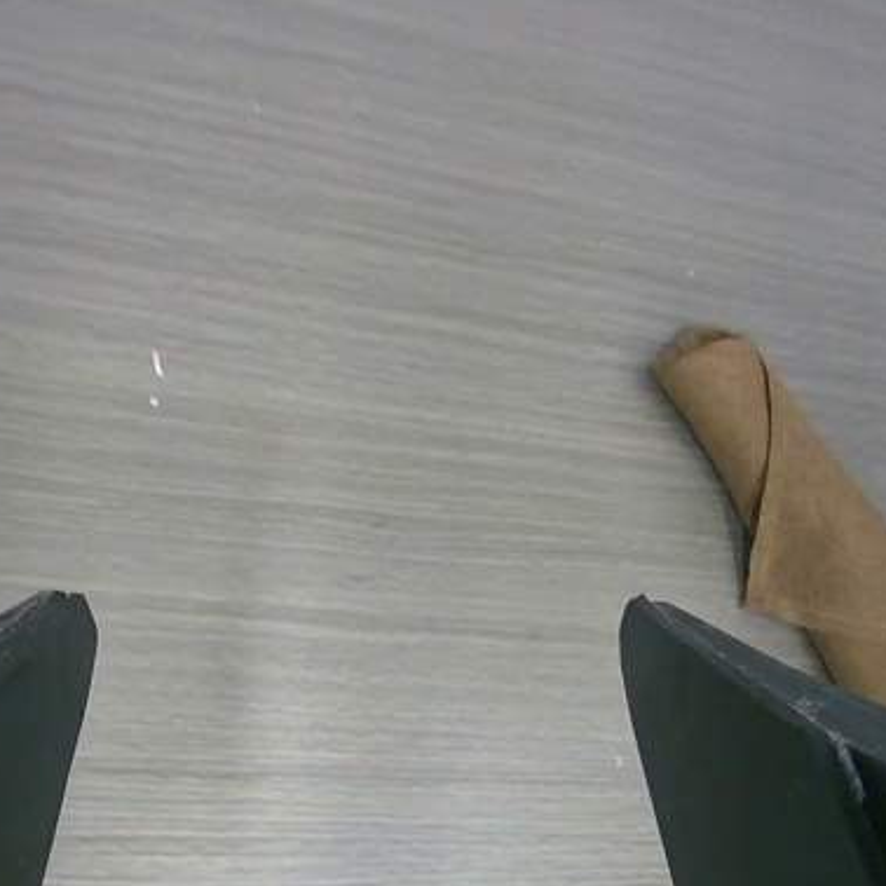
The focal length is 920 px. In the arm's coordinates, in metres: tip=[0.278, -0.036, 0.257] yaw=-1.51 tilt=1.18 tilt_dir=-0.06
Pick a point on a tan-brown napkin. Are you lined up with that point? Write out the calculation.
Tan-brown napkin: at (830, 568)
Spot straight below the gripper: (197, 711)
Error right in the picture ≈ 0.293 m
Error up in the picture ≈ 0.069 m
Picture right, in the arm's axes = (cos(yaw), sin(yaw)) = (cos(-1.51), sin(-1.51)) = (0.061, -0.998)
Picture up, in the arm's axes = (-sin(yaw), cos(yaw)) = (0.998, 0.061)
Move = error right × picture right + error up × picture up = 0.293 × (0.061, -0.998) + 0.069 × (0.998, 0.061) = (0.087, -0.288) m
Goal = tip + move = (0.278, -0.036) + (0.087, -0.288) = (0.365, -0.324) m
Length of the move = √(0.087² + (-0.288)²) = 0.301 m
Lined up (within 0.02 m)? 0.301 ≥ 0.02, so no
